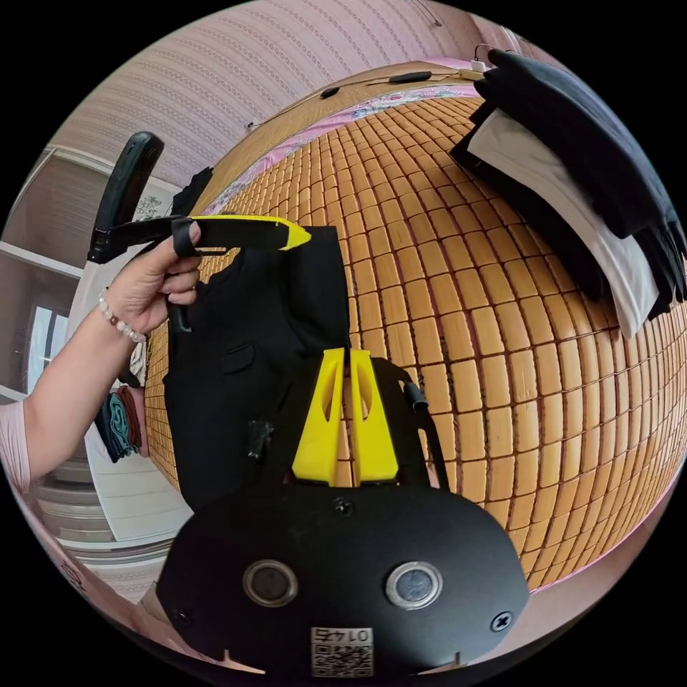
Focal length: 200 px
> how far is the bamboo bed mat at (444, 300) from the spot at pixel (382, 173) in real life
Give it in centimetres.
approx. 20.1 cm
> Is the spot at pixel (382, 173) nearer the camera than the bamboo bed mat at (444, 300), or is it the reverse?
the bamboo bed mat at (444, 300)
> The spot at pixel (416, 200) — depth in centimetres?
approx. 17.5 cm
> Is the spot at pixel (385, 315) more distant from the camera than 30 cm?
no
> Depth of the spot at pixel (522, 344) from the viewer in centimetres?
approx. 11.4 cm
> Estimate the camera's range to the spot at pixel (383, 424). Give it in centimetres.
approx. 7.2 cm
> the camera and the spot at pixel (475, 338) less than 22 cm apart?
yes
> The spot at pixel (475, 338) and the spot at pixel (416, 200): distance in centimetres?
approx. 16.2 cm
